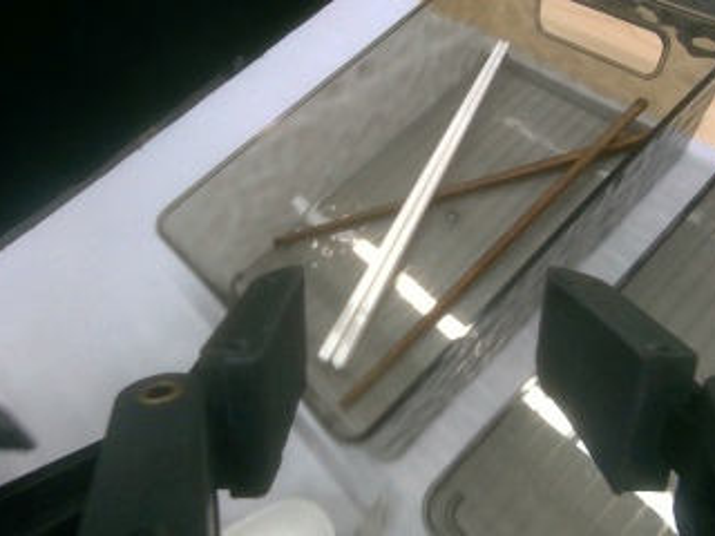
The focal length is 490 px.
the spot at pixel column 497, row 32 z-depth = 335 millimetres
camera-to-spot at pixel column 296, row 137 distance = 277 millimetres
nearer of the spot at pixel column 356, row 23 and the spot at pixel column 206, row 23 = the spot at pixel column 356, row 23
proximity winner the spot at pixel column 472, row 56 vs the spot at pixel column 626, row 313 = the spot at pixel column 626, row 313
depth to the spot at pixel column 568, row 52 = 307 millimetres
